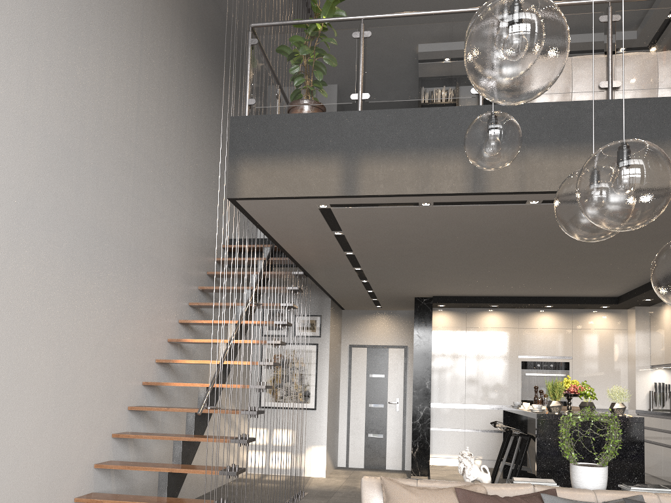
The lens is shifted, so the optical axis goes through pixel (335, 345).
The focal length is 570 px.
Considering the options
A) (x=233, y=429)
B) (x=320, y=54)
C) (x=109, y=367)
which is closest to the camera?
(x=320, y=54)

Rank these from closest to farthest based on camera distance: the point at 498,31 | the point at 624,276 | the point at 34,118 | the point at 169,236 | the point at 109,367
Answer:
the point at 498,31
the point at 34,118
the point at 109,367
the point at 169,236
the point at 624,276

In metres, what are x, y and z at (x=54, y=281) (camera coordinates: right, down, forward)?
(-1.98, -0.45, 4.04)

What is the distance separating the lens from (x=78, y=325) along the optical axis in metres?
4.33

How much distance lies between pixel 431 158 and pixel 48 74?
2.69 metres

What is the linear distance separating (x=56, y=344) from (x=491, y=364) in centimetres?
599

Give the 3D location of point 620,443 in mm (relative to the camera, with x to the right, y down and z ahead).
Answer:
(2491, 866, 5017)

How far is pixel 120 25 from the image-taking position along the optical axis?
15.9ft

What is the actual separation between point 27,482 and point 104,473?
0.94 m

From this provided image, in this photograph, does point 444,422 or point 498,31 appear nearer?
point 498,31

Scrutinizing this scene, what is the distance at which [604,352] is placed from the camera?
26.5 feet

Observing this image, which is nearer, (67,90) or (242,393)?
(67,90)

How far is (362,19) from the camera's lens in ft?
13.4

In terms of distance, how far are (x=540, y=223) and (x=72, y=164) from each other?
3.55 m

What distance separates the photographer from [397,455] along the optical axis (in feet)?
31.0

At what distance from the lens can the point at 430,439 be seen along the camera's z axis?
8.35m

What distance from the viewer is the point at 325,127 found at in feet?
13.1

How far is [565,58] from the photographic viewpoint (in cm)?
129

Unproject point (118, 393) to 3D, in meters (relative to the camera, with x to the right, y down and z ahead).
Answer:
(-1.86, 0.42, 4.91)

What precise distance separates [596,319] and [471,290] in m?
2.05

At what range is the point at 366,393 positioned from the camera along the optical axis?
9.59 m

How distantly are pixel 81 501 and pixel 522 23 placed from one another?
4269 mm
